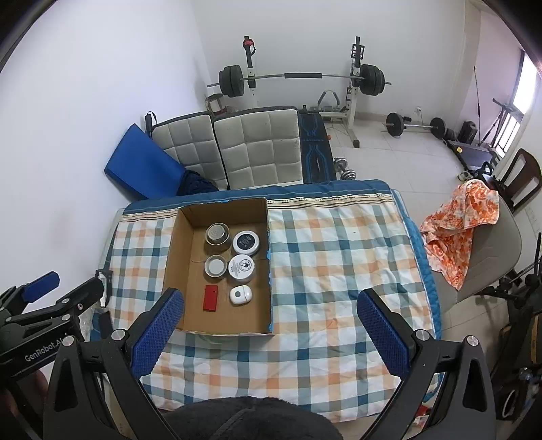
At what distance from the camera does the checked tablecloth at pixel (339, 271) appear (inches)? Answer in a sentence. The distance from the camera to the checked tablecloth at pixel (339, 271) is 20.8 inches.
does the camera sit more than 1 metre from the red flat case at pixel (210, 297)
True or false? false
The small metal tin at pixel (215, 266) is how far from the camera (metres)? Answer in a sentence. From the lens, the small metal tin at pixel (215, 266) is about 0.550 metres away.
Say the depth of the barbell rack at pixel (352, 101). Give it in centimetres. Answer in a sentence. The distance between the lens and the barbell rack at pixel (352, 101) is 172.0 centimetres.
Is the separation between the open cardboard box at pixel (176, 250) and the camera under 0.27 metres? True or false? false
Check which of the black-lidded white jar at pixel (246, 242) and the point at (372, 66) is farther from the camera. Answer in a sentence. Comparing the black-lidded white jar at pixel (246, 242) with the point at (372, 66), the object at greater depth is the point at (372, 66).
